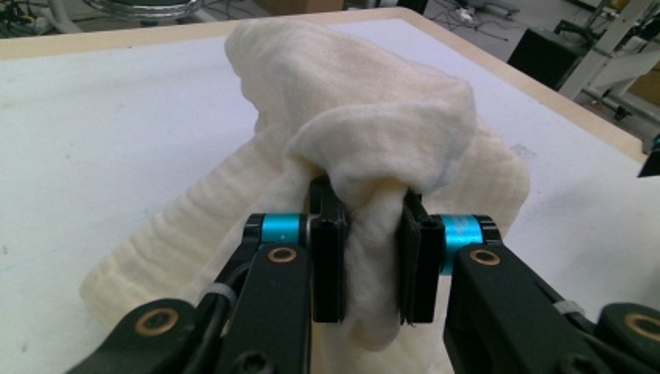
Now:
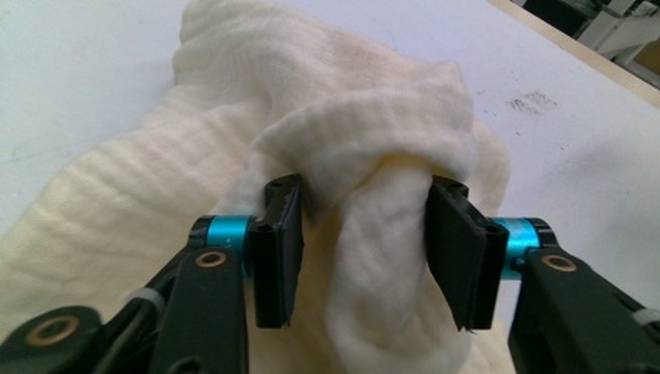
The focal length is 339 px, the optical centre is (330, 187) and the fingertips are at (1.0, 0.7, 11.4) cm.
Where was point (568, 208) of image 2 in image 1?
[542, 241]
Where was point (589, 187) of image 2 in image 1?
[560, 224]
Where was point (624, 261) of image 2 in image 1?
[588, 282]
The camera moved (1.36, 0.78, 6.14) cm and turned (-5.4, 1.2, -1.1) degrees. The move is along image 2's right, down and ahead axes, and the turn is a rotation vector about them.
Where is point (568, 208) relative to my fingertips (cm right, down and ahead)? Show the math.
In image 1: (542, 241)
Lens distortion: small
Corrected for the turn = (542, 241) rotated by (5.4, -1.2, 1.1) degrees = (529, 212)
Parallax in x = 529 − 568 = -39 px
Pixels from centre = 529 − 330 = 199 px
Depth = (focal length × move right − pixels from centre × move ahead) ÷ parallax = (339 × 1.36 − 199 × 6.14) ÷ (-39) = (461.04 − 1221.86) ÷ (-39) = -760.82 ÷ (-39) = 19.5 cm
Right of the camera ≈ 13.9 cm
Down from the camera ≈ 1.2 cm
Offset = (right, down, depth) − fingertips = (13.9, 1.2, 19.5) − (1.0, 0.7, 11.4) = (12.9, 0.5, 8.1) cm
Between the fingers? no
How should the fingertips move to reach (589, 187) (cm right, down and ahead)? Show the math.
In image 1: (560, 224)
Lens distortion: small
Corrected for the turn = (560, 224) rotated by (5.4, -1.2, 1.1) degrees = (548, 196)
Parallax in x = 548 − 589 = -41 px
Pixels from centre = 548 − 330 = 218 px
Depth = (focal length × move right − pixels from centre × move ahead) ÷ parallax = (339 × 1.36 − 218 × 6.14) ÷ (-41) = (461.04 − 1338.52) ÷ (-41) = -877.48 ÷ (-41) = 21.4 cm
Right of the camera ≈ 16.5 cm
Down from the camera ≈ 0.0 cm
Offset = (right, down, depth) − fingertips = (16.5, 0.0, 21.4) − (1.0, 0.7, 11.4) = (15.5, -0.7, 10.0) cm
Between the fingers? no
